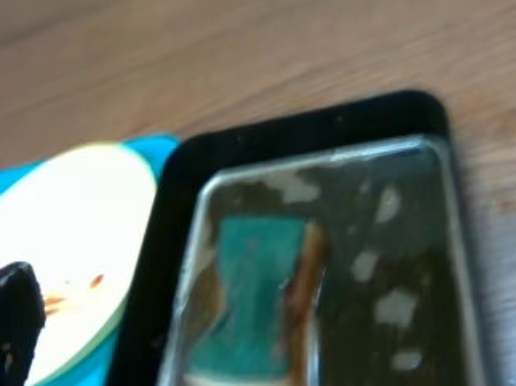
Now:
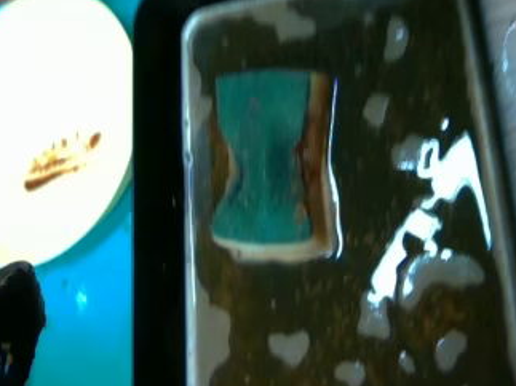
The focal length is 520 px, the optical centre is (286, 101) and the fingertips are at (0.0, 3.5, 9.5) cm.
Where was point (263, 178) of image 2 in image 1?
[248, 314]
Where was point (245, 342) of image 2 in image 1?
out of view
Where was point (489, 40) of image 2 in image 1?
[470, 210]
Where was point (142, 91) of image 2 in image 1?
[154, 228]
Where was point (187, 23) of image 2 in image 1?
[208, 182]
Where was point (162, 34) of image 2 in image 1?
[184, 185]
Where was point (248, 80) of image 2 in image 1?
[251, 223]
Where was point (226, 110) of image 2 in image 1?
[226, 248]
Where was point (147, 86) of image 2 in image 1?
[159, 225]
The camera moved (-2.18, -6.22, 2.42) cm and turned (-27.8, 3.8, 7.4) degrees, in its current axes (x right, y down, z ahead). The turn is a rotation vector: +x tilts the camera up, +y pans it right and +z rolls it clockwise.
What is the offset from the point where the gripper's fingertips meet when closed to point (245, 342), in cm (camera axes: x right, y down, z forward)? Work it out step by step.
Same point in image 1: out of view, so can't triangulate
Depth ≈ 27.2 cm
Right of the camera = (x - centre x) · depth / focal length = (245 - 286) · 27.2 / 520 = -2.1 cm
Down from the camera = (y - centre y) · depth / focal length = (342 - 101) · 27.2 / 520 = 12.6 cm
From the fingertips = (right, down, depth) - fingertips = (-2.1, 12.6, 27.2) - (0.0, 3.5, 9.5) = (-2.1, 9.1, 17.7) cm
Between the fingers? no
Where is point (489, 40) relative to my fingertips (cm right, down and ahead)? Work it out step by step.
Same point in image 1: (470, 210)
Lens distortion: small
Without the rotation = (470, 210) rotated by (27.8, -3.8, -7.4) degrees = (432, -70)
Disparity in y = -70 - 40 = -110 px
Pixels from centre = -70 - 101 = -171 px
Depth = (focal length · move down - pixels from centre · move ahead) / disparity = (520 · (-6.22) - (-171) · 2.42) / (-110) = (-3234.4 - (-413.82)) / (-110) = -2820.58 / (-110) = 25.6 cm
Right of the camera = (x - centre x) · depth / focal length = (489 - 286) · 25.6 / 520 = 10.0 cm
Down from the camera = (y - centre y) · depth / focal length = (40 - 101) · 25.6 / 520 = -3.0 cm
From the fingertips = (right, down, depth) - fingertips = (10.0, -3.0, 25.6) - (0.0, 3.5, 9.5) = (10.0, -6.5, 16.1) cm
Between the fingers? no
